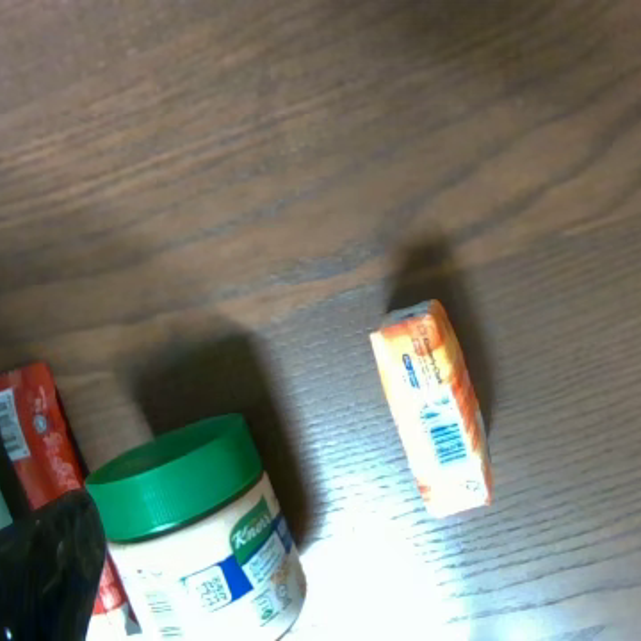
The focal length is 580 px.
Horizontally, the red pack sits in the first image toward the left.
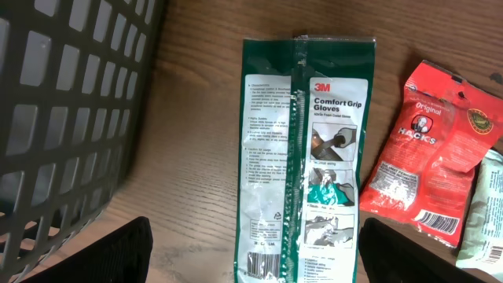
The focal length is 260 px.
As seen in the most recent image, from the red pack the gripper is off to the left.
